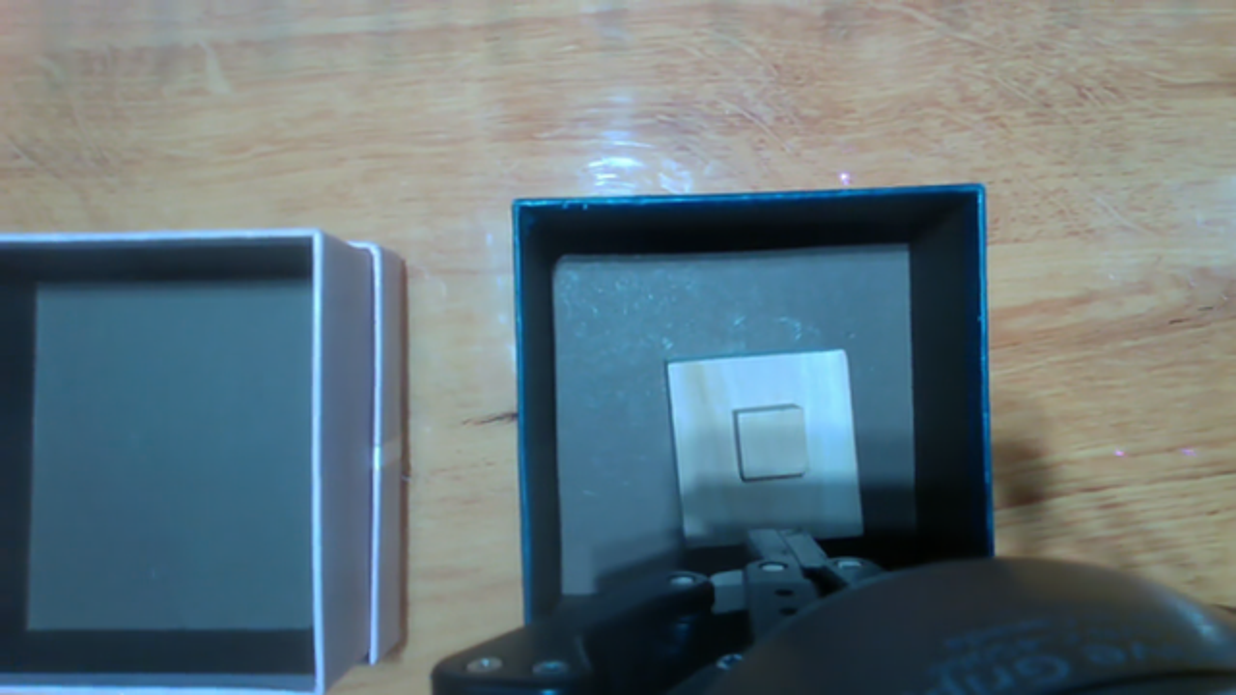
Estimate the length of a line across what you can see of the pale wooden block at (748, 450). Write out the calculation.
True size ≈ 5.6 cm
Edges: (677, 457), (852, 441)
Size in the image = √((852 - 677)² + (457 - 441)²) = 176 px
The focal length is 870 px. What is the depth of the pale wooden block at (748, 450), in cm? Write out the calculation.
Distance = focal length · true size / size in the image = 870 · 5.6 / 176 = 27.7 cm
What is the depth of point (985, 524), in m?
0.28
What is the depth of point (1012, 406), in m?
0.35
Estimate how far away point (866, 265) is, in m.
0.34
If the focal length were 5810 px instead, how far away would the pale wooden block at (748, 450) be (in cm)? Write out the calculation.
Distance = focal length · true size / size in the image = 5810 · 5.6 / 176 = 184.9 cm
